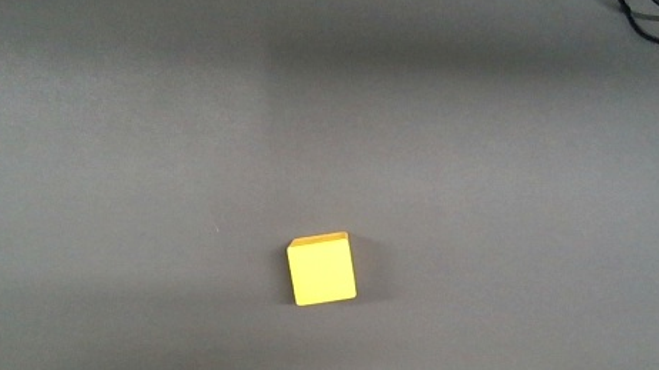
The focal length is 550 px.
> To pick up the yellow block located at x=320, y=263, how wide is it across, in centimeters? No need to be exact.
I'd estimate 5 cm.
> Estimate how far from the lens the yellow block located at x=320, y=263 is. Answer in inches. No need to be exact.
18 in from the camera.
